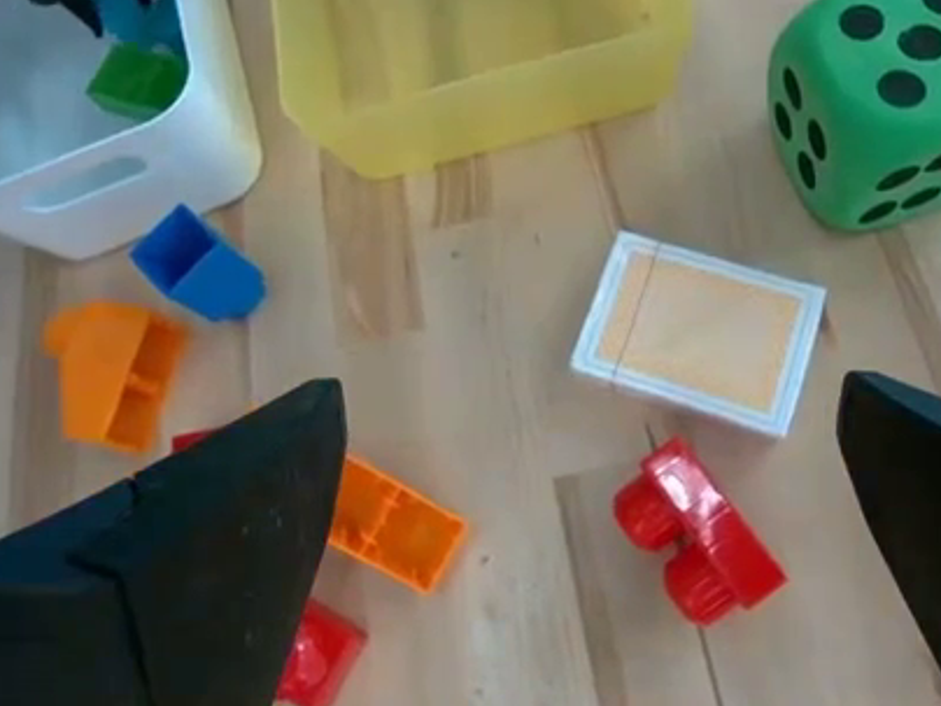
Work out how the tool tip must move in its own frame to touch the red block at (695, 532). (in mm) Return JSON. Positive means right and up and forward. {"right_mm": 46, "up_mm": -124, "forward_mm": 131}
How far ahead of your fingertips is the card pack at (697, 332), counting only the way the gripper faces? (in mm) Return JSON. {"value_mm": 192}
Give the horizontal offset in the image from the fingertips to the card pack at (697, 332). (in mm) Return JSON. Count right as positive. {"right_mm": 54}
